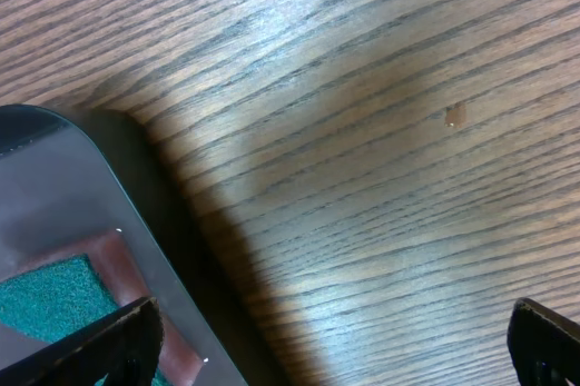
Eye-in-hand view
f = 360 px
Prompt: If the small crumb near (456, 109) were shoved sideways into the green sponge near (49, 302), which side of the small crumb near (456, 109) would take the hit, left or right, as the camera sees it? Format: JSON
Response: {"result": "left"}

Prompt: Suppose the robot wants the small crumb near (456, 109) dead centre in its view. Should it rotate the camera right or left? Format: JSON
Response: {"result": "right"}

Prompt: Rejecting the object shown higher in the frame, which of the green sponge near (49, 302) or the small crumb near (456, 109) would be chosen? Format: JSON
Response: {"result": "the green sponge"}

